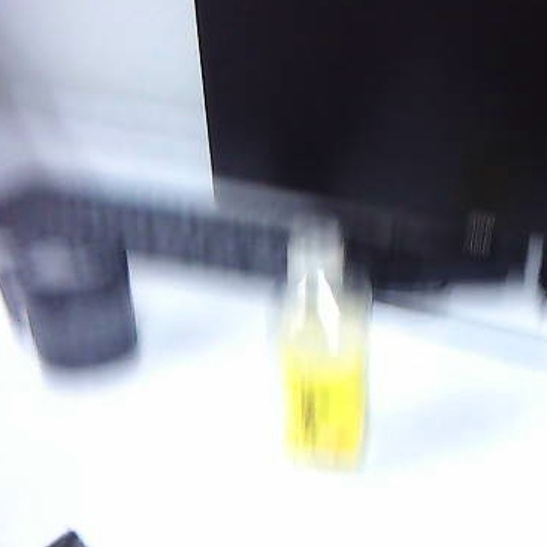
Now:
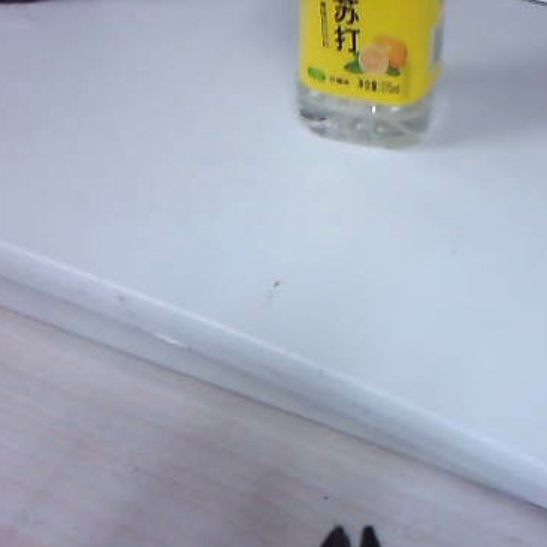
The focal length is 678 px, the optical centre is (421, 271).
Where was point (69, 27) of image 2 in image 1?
[130, 390]
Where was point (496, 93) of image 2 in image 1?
[411, 422]
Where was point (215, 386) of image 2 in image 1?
out of view
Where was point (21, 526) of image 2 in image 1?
out of view
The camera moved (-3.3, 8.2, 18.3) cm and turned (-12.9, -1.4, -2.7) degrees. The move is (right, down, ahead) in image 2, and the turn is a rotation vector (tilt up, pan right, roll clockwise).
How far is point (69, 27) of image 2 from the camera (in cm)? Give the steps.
Same point in image 1: (130, 390)
Lens distortion: small
Corrected for the turn = (130, 390) rotated by (12.9, 1.4, 2.7) degrees = (151, 223)
Disparity in y = 223 - 27 = 196 px
Pixels from centre = 223 - 271 = -48 px
Depth = (focal length · move down - pixels from centre · move ahead) / disparity = (678 · 8.2 - (-48) · 18.3) / 196 = (5559.6 - (-878.4)) / 196 = 6438 / 196 = 32.8 cm
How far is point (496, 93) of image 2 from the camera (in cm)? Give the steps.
Same point in image 1: (411, 422)
Lens distortion: small
Corrected for the turn = (411, 422) rotated by (12.9, 1.4, 2.7) degrees = (424, 267)
Disparity in y = 267 - 93 = 174 px
Pixels from centre = 267 - 271 = -4 px
Depth = (focal length · move down - pixels from centre · move ahead) / disparity = (678 · 8.2 - (-4) · 18.3) / 174 = (5559.6 - (-73.2)) / 174 = 5632.8 / 174 = 32.4 cm
